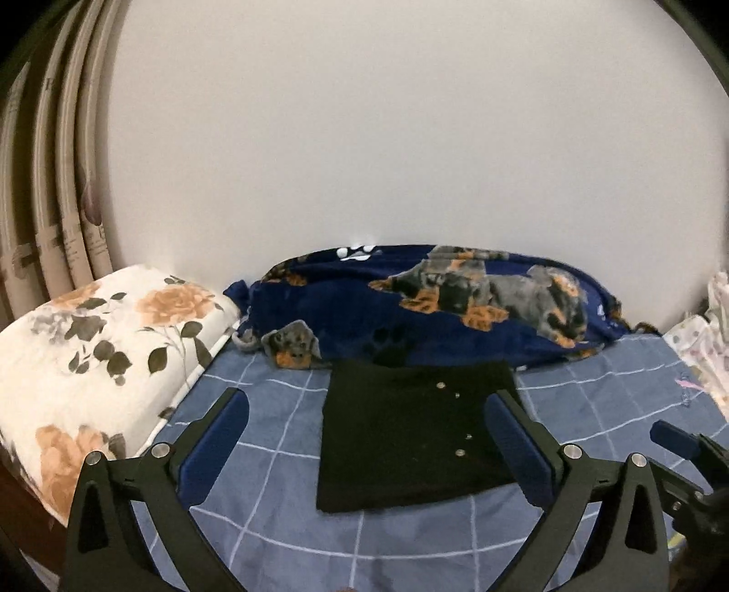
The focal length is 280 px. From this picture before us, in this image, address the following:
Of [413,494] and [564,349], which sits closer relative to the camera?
[413,494]

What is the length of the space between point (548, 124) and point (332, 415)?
2.237ft

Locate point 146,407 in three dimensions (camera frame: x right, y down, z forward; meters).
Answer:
(-0.338, 0.153, 0.314)

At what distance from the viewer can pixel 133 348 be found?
0.36 metres

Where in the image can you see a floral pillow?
(91, 346)

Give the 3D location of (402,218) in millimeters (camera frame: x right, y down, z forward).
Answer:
(72, -180, 538)

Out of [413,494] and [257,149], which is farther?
[257,149]

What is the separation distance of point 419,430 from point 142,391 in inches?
16.23

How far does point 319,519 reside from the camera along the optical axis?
0.792 ft

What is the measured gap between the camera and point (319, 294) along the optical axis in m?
0.49

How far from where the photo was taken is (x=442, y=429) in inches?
12.32

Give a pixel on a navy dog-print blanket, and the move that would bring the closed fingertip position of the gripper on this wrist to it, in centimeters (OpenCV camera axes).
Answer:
[410, 310], offset (7.1, -3.2, 31.2)

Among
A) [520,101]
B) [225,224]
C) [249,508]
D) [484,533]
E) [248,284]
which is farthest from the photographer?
[248,284]

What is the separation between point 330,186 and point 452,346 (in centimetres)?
37.8

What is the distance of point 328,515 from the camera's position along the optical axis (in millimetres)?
247

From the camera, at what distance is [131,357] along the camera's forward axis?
0.34 m

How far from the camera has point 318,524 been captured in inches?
9.27

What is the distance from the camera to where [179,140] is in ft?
1.53

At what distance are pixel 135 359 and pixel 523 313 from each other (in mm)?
655

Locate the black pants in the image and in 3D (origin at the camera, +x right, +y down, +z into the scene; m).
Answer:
[410, 433], at (0.053, 0.150, 0.311)

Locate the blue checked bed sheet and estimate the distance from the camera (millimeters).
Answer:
(274,524), 229 millimeters
